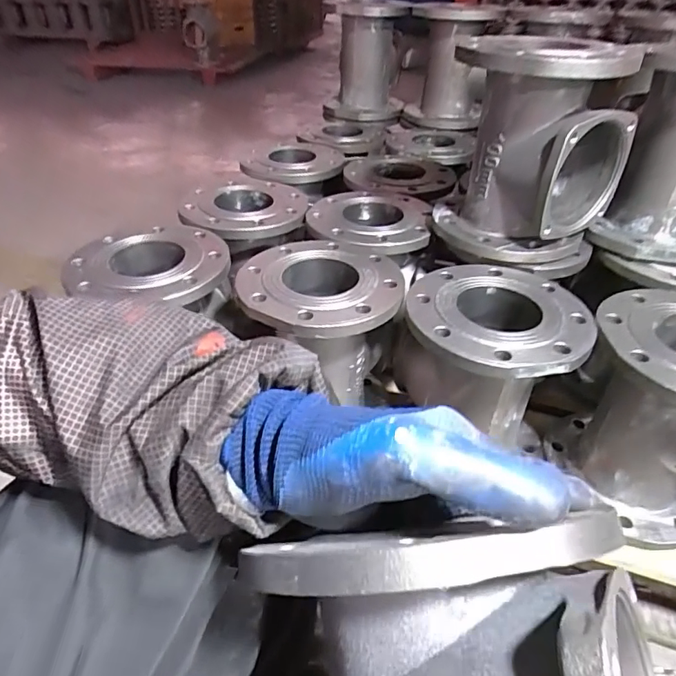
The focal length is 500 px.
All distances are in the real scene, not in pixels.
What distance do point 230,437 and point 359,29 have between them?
117.2 cm

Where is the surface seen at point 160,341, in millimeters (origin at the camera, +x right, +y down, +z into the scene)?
(-101, 2, 286)

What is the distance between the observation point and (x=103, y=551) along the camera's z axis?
28.6 cm

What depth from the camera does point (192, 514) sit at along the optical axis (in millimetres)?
258

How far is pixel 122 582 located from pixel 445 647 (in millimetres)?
181

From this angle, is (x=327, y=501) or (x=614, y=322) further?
(x=614, y=322)

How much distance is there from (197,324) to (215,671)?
221 mm

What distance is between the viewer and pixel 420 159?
103.0 centimetres

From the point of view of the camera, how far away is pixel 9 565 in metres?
0.279

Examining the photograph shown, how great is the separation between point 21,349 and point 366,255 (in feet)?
1.617

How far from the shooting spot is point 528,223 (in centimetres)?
66.6

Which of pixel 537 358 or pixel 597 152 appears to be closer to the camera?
pixel 537 358

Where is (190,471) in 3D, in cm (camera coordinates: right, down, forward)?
(-7.0, 6.3, 23.8)

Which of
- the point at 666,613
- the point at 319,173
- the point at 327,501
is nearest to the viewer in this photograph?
the point at 327,501

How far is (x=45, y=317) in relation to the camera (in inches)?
10.48

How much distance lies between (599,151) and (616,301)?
218mm

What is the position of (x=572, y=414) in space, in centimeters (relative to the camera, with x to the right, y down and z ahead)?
(37.6, 12.2, 80.6)

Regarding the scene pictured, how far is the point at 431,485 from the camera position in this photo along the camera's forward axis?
0.199 m

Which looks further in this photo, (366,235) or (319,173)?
(319,173)

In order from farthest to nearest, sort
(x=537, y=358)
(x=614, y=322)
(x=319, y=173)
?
(x=319, y=173) → (x=614, y=322) → (x=537, y=358)

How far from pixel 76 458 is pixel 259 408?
0.094 m

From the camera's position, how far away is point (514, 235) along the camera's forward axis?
68.7cm

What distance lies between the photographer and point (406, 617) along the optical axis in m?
0.239
